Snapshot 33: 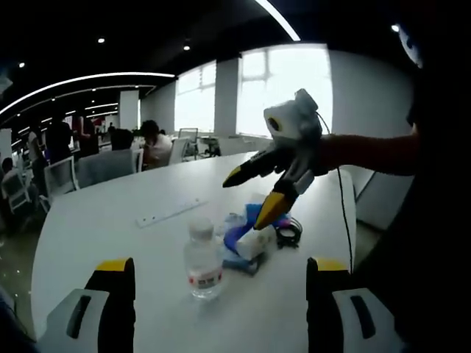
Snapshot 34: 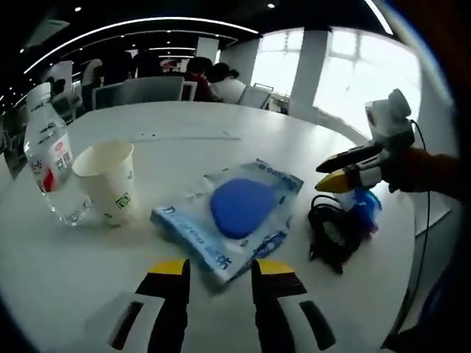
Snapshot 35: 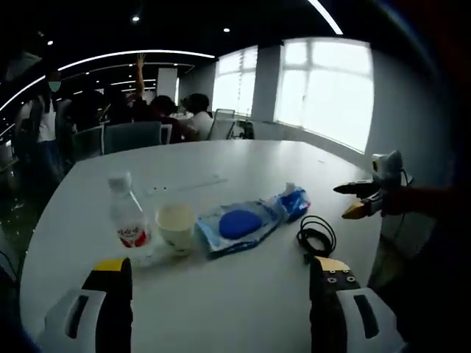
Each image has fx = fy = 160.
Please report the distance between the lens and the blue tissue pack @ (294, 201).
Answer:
about 41.0 centimeters
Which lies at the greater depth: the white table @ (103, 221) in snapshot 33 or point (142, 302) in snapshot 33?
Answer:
the white table @ (103, 221) in snapshot 33
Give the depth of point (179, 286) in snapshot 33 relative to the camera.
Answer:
about 25.9 centimeters
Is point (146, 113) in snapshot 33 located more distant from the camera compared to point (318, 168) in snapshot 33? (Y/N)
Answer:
Y
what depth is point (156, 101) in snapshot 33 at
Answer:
about 457.3 centimeters
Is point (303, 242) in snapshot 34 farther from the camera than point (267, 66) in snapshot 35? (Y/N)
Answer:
N
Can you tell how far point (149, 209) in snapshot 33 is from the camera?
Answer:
about 51.5 centimeters
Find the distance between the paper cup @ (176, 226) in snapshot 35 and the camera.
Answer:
about 24.2 centimeters
